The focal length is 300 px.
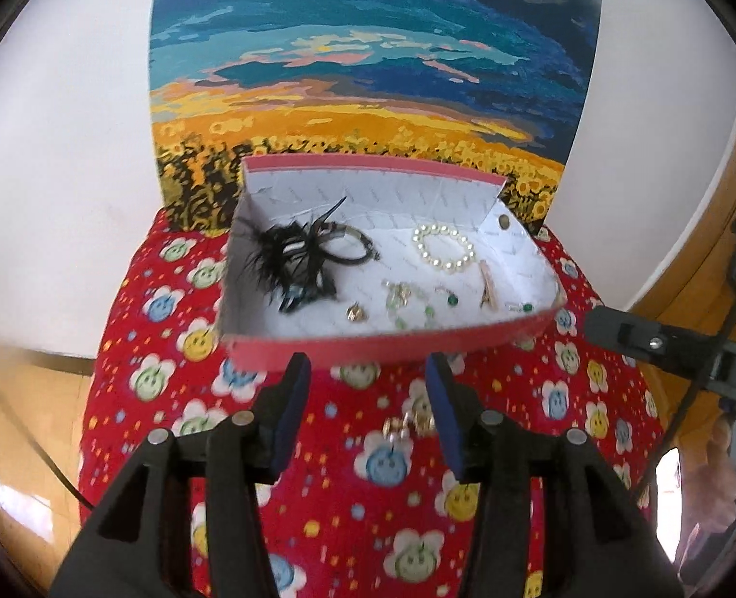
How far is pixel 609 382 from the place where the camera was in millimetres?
226

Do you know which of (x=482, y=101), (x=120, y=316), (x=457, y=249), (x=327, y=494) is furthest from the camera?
(x=457, y=249)

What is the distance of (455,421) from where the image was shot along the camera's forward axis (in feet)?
0.252

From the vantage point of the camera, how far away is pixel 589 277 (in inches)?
22.53

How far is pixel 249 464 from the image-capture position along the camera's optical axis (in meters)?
0.065

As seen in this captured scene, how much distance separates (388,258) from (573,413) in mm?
234

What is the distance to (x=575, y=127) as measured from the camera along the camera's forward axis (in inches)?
10.22

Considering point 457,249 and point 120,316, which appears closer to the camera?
point 120,316

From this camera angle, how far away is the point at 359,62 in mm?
199

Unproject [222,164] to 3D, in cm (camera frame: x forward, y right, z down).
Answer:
(24.1, -14.2, -13.0)

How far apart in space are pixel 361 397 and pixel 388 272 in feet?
0.407

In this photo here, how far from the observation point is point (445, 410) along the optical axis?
86mm

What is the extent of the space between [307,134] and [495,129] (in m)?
0.200

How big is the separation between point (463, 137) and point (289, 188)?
7.34 inches

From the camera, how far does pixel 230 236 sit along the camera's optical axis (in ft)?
0.677

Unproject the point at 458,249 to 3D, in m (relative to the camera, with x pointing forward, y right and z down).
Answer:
(0.315, 0.100, -0.054)

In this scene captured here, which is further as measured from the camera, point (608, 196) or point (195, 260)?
point (608, 196)

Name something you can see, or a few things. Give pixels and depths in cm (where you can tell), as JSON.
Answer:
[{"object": "pearl bracelet", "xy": [445, 248]}, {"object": "black feather clip", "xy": [293, 261], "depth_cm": 20.3}, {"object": "red smiley-print cloth", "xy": [510, 383], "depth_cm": 21.8}, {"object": "pink box", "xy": [370, 350], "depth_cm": 18.9}]
